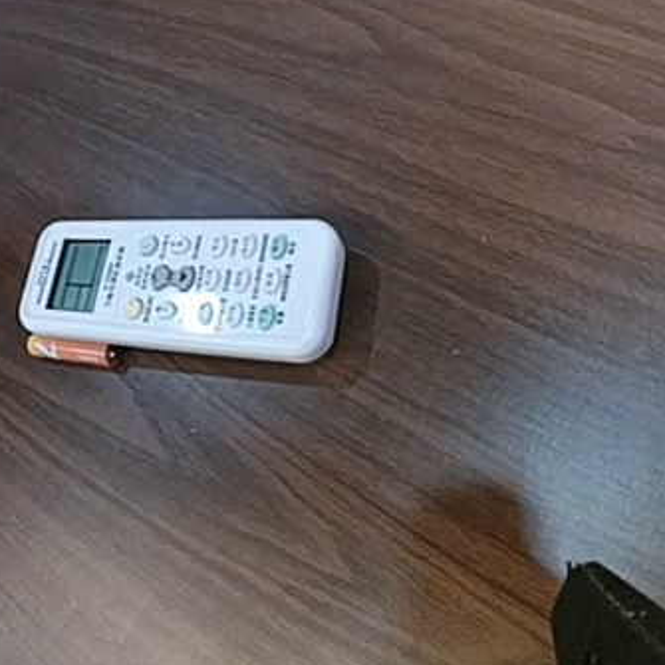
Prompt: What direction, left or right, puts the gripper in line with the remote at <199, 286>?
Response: It's left for the remote at <199, 286>.

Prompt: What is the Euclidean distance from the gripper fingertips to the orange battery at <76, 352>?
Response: 0.185m away.

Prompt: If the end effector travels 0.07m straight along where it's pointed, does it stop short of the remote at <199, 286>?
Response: Yes.

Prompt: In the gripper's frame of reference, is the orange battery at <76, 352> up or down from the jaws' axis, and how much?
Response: Move the gripper 0.051m down.

